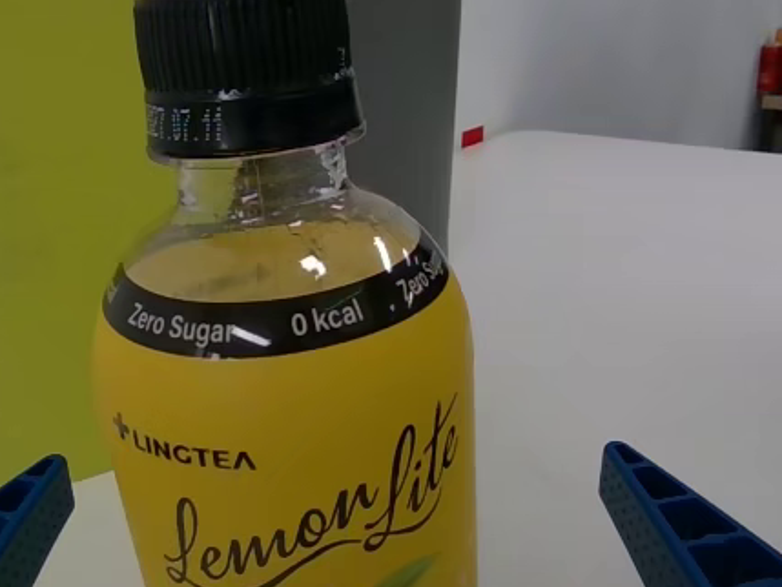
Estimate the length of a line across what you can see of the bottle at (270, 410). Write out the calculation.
Physical size ≈ 5.6 cm
Edge pixels: (105, 414), (472, 407)
Apparent size = √((472 - 105)² + (414 - 407)²) = 367 px
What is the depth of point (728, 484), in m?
0.292
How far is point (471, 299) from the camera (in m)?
0.459
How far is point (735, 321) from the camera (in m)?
0.415
